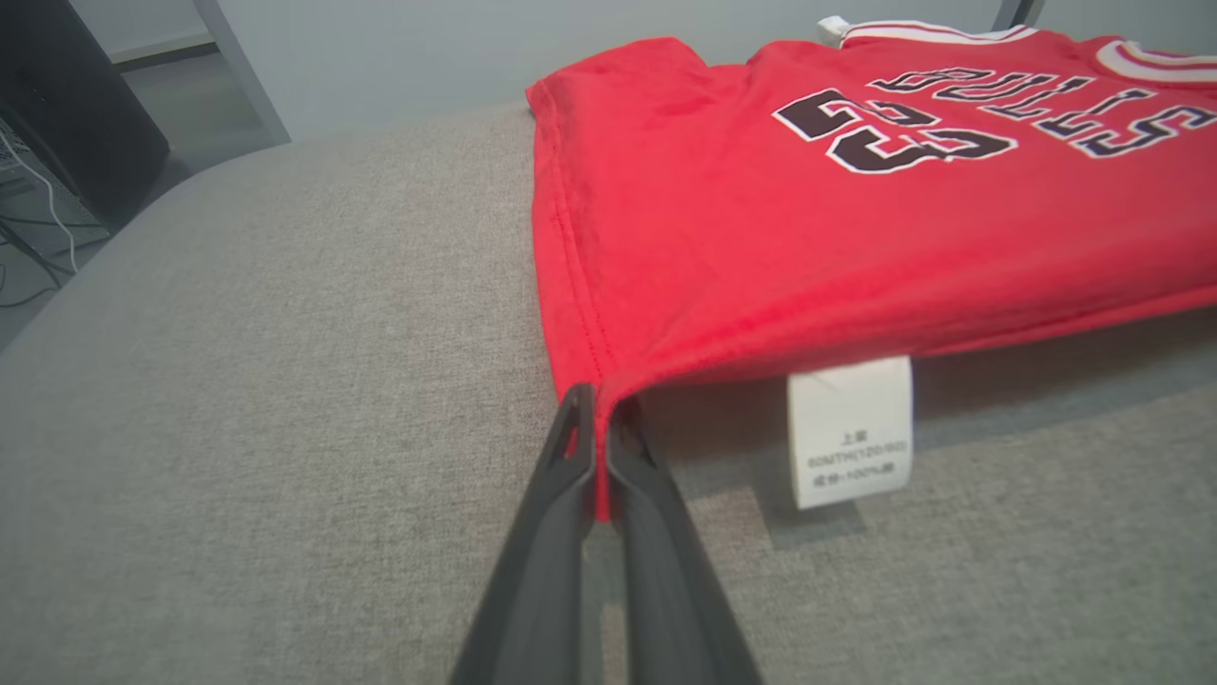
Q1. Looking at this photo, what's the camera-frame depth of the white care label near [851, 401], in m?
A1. approximately 0.098 m

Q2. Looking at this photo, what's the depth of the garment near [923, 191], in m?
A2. approximately 0.155 m

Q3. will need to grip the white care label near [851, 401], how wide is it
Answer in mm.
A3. approximately 27 mm

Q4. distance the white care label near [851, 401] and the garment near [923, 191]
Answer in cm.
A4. approximately 10.4 cm

